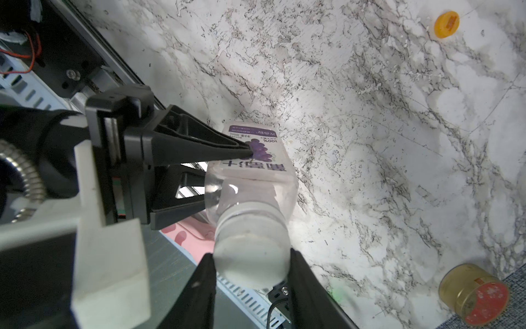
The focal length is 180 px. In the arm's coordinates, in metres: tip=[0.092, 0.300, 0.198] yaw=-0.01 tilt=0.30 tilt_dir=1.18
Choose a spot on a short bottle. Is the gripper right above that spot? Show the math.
Short bottle: pixel (254, 184)
Spot straight below the gripper: (257, 264)
Gap right in the picture ≈ 0.003 m
Gap up in the picture ≈ 0.027 m
Picture right, in the arm's axes = (cos(yaw), sin(yaw)) = (cos(-0.01), sin(-0.01)) = (1.000, -0.010)
Picture up, in the arm's axes = (-sin(yaw), cos(yaw)) = (0.010, 1.000)
Move = gap right · picture right + gap up · picture up = 0.003 · (1.000, -0.010) + 0.027 · (0.010, 1.000) = (0.003, 0.027) m
New position = tip + move = (0.092, 0.300) + (0.003, 0.027) = (0.095, 0.327) m
Length of the move = √(0.003² + 0.027²) = 0.027 m
Lined up (within 0.02 m)? 0.027 ≥ 0.02, so no
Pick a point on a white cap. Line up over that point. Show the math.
White cap: pixel (253, 241)
Spot straight below the gripper: (257, 264)
Gap right in the picture ≈ -0.003 m
Gap up in the picture ≈ 0.018 m
Picture right, in the arm's axes = (cos(yaw), sin(yaw)) = (cos(-0.01), sin(-0.01)) = (1.000, -0.010)
Picture up, in the arm's axes = (-sin(yaw), cos(yaw)) = (0.010, 1.000)
Move = gap right · picture right + gap up · picture up = -0.003 · (1.000, -0.010) + 0.018 · (0.010, 1.000) = (-0.003, 0.018) m
New position = tip + move = (0.092, 0.300) + (-0.003, 0.018) = (0.089, 0.318) m
Length of the move = √((-0.003)² + 0.018²) = 0.018 m
Already lined up (within 0.02 m)? 0.018 < 0.02, so yes
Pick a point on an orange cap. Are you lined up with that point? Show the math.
Orange cap: pixel (446, 24)
Spot straight below the gripper: (257, 264)
Gap right in the picture ≈ 0.287 m
Gap up in the picture ≈ 0.194 m
Picture right, in the arm's axes = (cos(yaw), sin(yaw)) = (cos(-0.01), sin(-0.01)) = (1.000, -0.010)
Picture up, in the arm's axes = (-sin(yaw), cos(yaw)) = (0.010, 1.000)
Move = gap right · picture right + gap up · picture up = 0.287 · (1.000, -0.010) + 0.194 · (0.010, 1.000) = (0.289, 0.191) m
New position = tip + move = (0.092, 0.300) + (0.289, 0.191) = (0.381, 0.491) m
Length of the move = √(0.289² + 0.191²) = 0.346 m
Lined up (within 0.02 m)? 0.346 ≥ 0.02, so no
